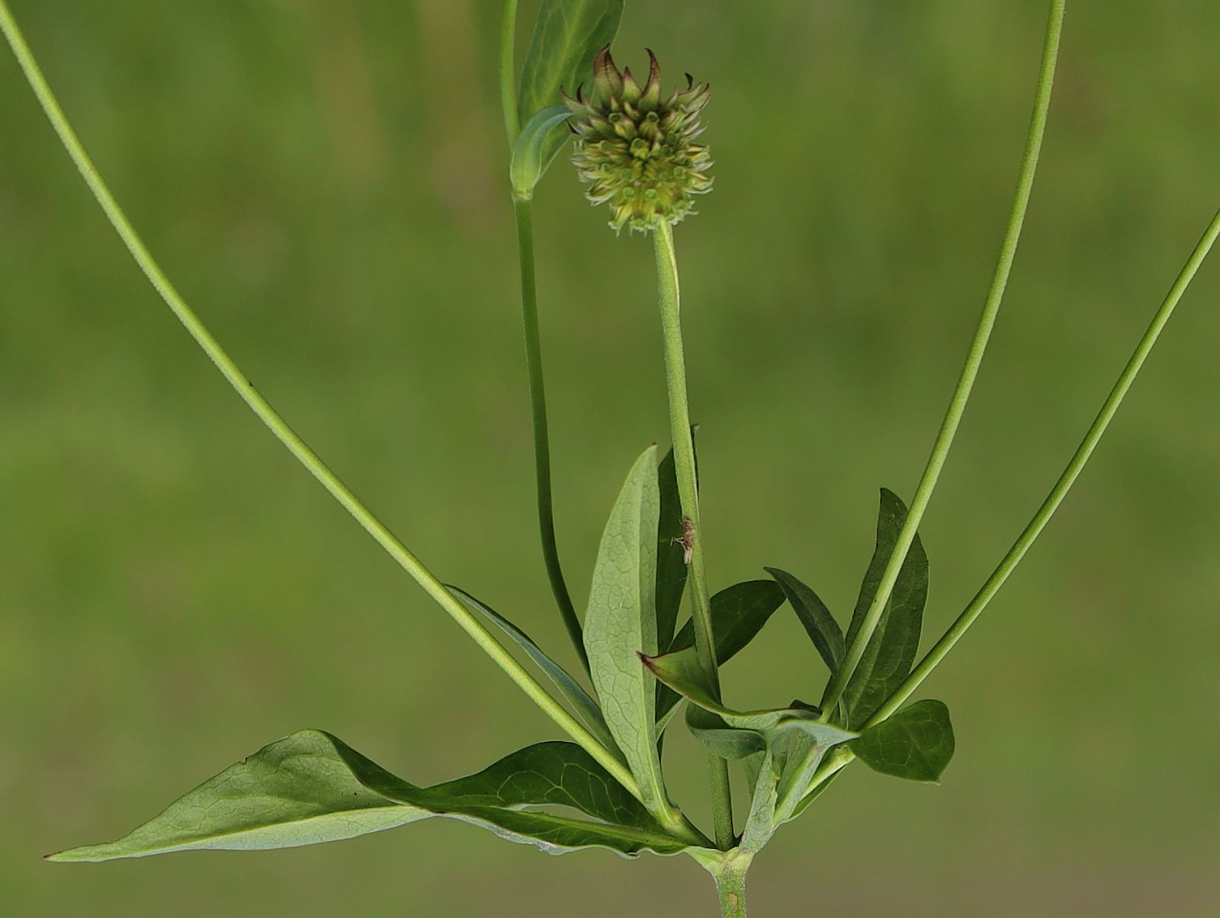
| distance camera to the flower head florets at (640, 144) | 14 centimeters |
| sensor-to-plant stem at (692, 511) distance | 15 centimeters |
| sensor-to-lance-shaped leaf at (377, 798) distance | 15 centimeters |
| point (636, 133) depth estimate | 14 centimeters |
